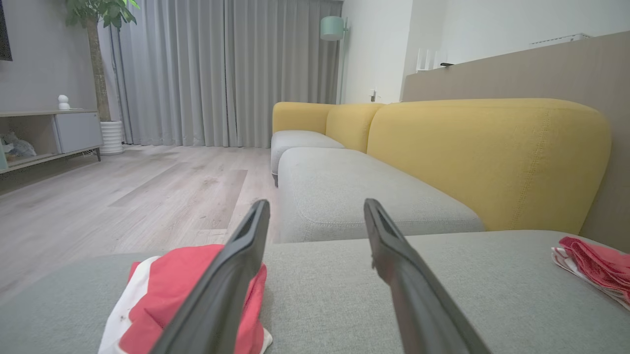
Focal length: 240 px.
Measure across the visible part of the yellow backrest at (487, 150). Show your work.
Physical size ~ 41.6 cm
Edges: (485, 226), (490, 99)
Size in pixels = sqrt((490 - 485)**2 + (226 - 99)**2) = 127 px
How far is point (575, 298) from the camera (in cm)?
29.7
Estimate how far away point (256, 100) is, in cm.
328.4
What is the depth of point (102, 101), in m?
2.383
